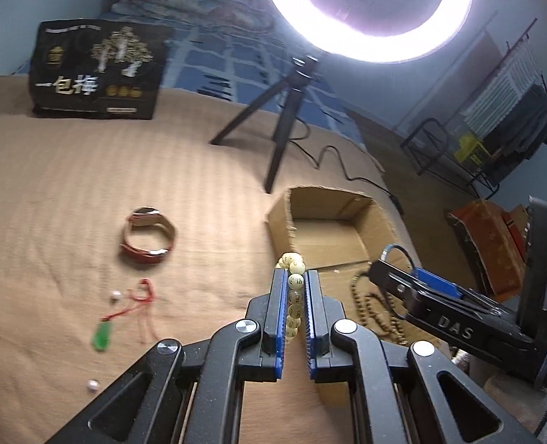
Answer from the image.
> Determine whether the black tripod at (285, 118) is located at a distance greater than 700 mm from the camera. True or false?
false
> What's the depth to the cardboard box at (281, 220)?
28 cm
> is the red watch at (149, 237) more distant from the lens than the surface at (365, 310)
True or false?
false
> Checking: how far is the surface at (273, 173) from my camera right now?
37 cm
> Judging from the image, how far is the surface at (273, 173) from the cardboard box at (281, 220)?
11 cm
